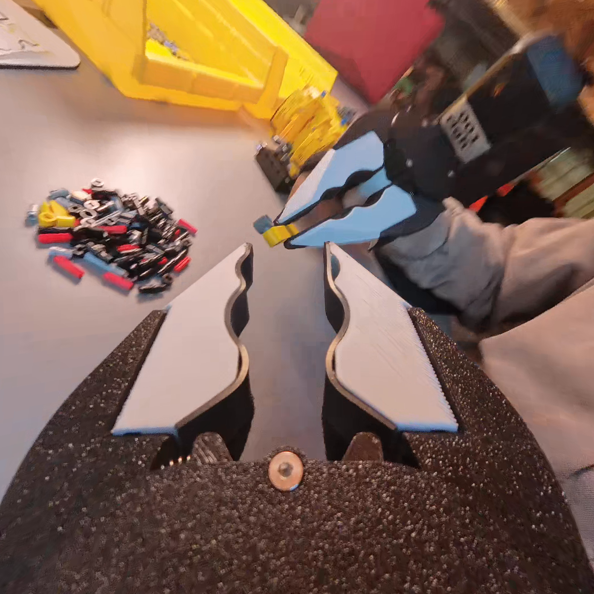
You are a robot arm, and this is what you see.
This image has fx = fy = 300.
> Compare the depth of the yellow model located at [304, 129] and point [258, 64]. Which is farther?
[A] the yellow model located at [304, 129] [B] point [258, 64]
B
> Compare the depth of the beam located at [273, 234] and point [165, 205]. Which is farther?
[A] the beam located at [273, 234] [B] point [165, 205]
B
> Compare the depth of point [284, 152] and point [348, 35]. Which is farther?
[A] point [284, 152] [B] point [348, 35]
B
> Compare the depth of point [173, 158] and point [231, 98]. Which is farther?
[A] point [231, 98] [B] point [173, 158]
A
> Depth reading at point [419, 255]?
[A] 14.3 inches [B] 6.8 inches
A
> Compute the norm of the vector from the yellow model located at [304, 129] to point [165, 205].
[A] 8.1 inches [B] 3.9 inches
A
